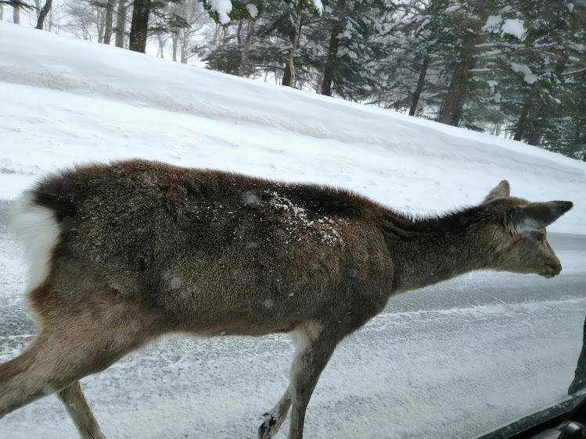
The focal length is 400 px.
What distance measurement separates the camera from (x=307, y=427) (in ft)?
9.70

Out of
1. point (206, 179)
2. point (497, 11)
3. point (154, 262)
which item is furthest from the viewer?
point (497, 11)

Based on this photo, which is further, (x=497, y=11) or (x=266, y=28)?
(x=266, y=28)

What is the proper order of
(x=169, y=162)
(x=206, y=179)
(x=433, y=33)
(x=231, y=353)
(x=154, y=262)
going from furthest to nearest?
(x=433, y=33)
(x=169, y=162)
(x=231, y=353)
(x=206, y=179)
(x=154, y=262)

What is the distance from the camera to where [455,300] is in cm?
543

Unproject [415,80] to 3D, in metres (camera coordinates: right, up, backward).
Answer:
(8.87, 10.08, -29.15)

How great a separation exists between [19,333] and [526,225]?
3.99 m

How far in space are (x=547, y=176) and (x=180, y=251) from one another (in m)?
16.6

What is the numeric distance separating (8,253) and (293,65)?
680 inches

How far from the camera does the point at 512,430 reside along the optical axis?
2.18m

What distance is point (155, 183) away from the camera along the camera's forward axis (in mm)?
2216

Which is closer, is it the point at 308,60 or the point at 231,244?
the point at 231,244

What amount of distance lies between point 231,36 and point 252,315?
22121 millimetres

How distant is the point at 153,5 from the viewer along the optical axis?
1324cm

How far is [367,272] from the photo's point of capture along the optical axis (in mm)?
2761

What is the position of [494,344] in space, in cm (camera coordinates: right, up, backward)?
(227, -141, -456)

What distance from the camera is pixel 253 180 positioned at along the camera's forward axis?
264 centimetres

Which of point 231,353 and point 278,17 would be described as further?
point 278,17

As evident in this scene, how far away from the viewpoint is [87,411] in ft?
8.05

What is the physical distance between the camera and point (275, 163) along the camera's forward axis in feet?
28.9

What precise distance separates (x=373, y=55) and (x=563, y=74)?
30.7 ft

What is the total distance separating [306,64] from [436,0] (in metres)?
6.84

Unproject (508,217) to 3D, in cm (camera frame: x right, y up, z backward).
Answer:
(182, 2, -339)
